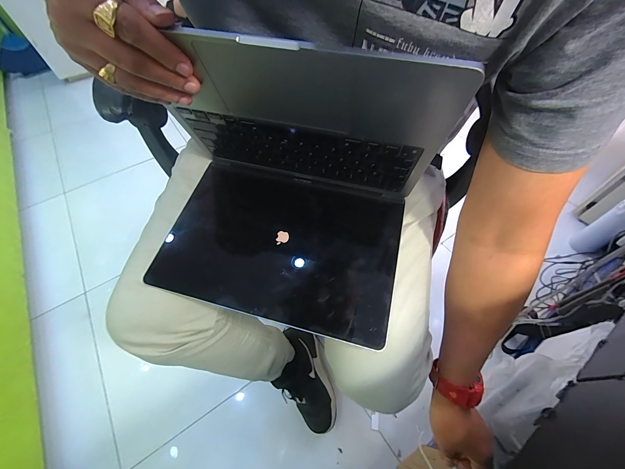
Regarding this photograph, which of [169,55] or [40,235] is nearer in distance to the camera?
[169,55]

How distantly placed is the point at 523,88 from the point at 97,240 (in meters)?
1.451

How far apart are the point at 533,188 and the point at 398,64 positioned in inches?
6.57

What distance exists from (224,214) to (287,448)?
71.3 centimetres

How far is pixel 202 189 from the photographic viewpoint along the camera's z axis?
1.289 ft

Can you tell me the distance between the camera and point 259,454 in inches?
28.71

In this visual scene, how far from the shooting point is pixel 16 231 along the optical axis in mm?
1090

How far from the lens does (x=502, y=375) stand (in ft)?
1.627

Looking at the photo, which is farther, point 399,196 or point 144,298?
point 399,196

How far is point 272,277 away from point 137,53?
245mm

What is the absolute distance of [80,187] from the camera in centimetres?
127.8

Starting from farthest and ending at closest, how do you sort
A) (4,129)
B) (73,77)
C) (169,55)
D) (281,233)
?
(73,77), (4,129), (281,233), (169,55)

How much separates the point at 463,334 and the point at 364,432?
55.5cm

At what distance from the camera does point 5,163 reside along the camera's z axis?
124.3 centimetres

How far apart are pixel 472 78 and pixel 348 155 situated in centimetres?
14.2

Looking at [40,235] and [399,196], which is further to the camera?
[40,235]

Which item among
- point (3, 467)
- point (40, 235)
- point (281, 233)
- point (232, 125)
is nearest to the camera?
point (232, 125)

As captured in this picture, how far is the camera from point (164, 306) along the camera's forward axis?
331 mm

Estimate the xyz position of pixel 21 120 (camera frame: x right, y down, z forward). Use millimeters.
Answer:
(-1746, -682, 1580)

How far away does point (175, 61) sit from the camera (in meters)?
0.216

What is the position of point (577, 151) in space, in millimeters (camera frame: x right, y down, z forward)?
(210, -66, 209)

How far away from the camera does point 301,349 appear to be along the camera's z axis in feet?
2.261

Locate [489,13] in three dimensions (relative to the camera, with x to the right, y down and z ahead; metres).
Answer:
(0.120, -0.150, 0.178)
